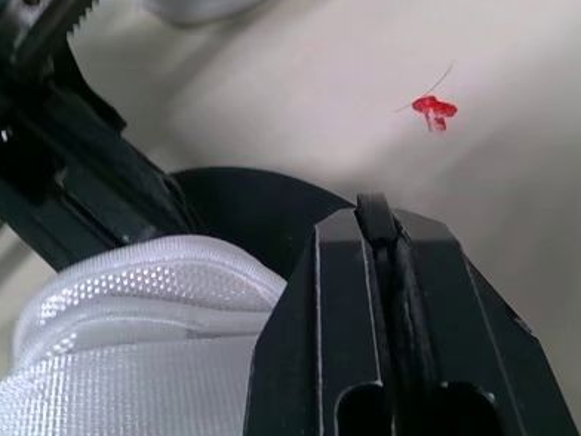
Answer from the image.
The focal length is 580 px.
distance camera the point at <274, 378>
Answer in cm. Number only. 6.4
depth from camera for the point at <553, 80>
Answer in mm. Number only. 152
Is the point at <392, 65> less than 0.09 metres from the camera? no
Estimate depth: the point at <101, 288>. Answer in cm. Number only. 10.4
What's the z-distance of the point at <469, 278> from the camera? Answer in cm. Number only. 7.1
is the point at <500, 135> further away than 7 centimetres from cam yes
